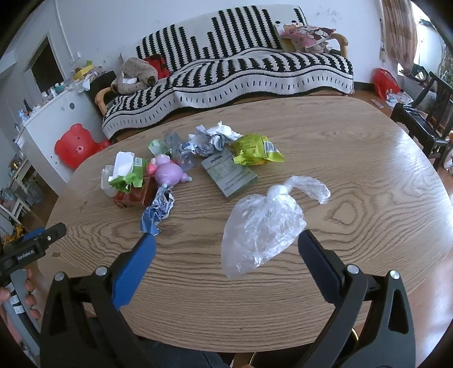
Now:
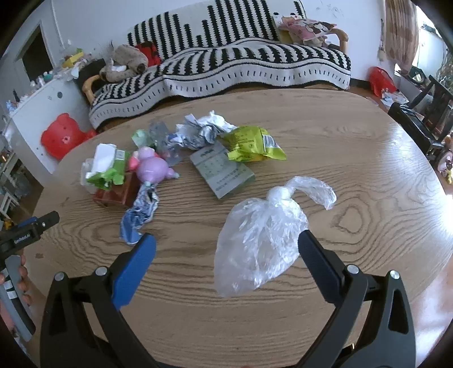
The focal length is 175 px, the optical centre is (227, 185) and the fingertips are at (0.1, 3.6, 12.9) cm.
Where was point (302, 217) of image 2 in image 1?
[297, 210]
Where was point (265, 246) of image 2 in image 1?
[263, 232]
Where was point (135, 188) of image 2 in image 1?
[153, 190]
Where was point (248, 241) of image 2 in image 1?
[248, 227]
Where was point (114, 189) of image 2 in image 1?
[133, 192]
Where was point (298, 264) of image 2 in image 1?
[293, 251]
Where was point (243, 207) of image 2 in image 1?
[245, 201]
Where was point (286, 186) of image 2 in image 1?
[284, 185]
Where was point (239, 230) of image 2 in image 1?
[241, 219]
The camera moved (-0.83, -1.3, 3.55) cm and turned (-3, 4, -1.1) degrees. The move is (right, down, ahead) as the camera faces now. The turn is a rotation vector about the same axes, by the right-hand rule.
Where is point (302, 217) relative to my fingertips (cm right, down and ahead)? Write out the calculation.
Same point in image 1: (297, 210)
Lens distortion: small
Corrected for the turn = (297, 210) rotated by (3, -4, 1.1) degrees = (282, 201)
Shift in x = 282 − 302 = -20 px
Pixels from centre = 282 − 227 = 55 px
Depth = (focal length × move right − pixels from centre × move ahead) ÷ shift = (175 × (-0.83) − 55 × 3.55) ÷ (-20) = (-145.25 − 195.25) ÷ (-20) = -340.5 ÷ (-20) = 17.0 cm
Right of the camera ≈ 7.9 cm
Down from the camera ≈ 3.4 cm
From the fingertips = (right, down, depth) − fingertips = (7.9, 3.4, 17.0) − (0.1, 3.6, 12.9) = (7.8, -0.2, 4.1) cm
Between the fingers? no
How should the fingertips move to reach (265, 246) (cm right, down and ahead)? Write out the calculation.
Same point in image 1: (263, 232)
Lens distortion: too large to triangulate
Depth ≈ 13.8 cm
Right of the camera ≈ 3.2 cm
Down from the camera ≈ 5.1 cm
From the fingertips = (right, down, depth) − fingertips = (3.2, 5.1, 13.8) − (0.1, 3.6, 12.9) = (3.1, 1.5, 0.9) cm
Between the fingers? maybe
